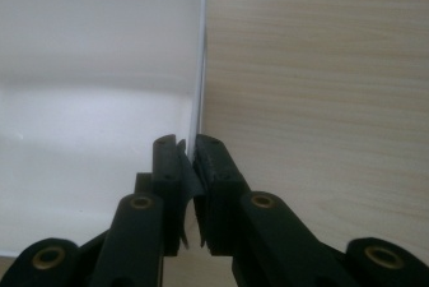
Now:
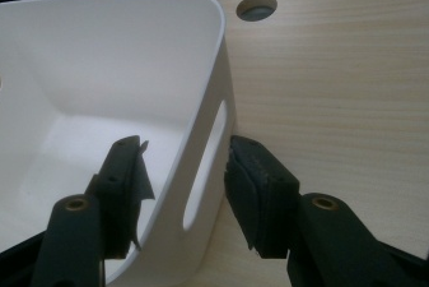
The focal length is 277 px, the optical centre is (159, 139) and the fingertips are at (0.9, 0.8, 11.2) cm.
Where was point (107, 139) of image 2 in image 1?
[61, 113]
